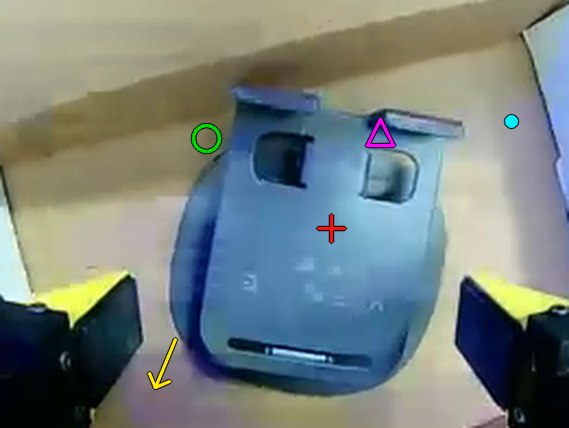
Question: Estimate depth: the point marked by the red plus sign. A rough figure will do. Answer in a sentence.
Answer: The point marked by the red plus sign appears at a camera distance of 12 centimeters.

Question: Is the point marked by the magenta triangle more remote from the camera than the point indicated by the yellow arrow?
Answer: no

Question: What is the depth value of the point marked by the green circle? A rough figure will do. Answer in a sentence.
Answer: The distance from the camera to the point marked by the green circle is 14 centimeters.

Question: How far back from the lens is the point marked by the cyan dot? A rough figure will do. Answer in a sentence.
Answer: The distance between the camera and the point marked by the cyan dot comes out to 14 centimeters.

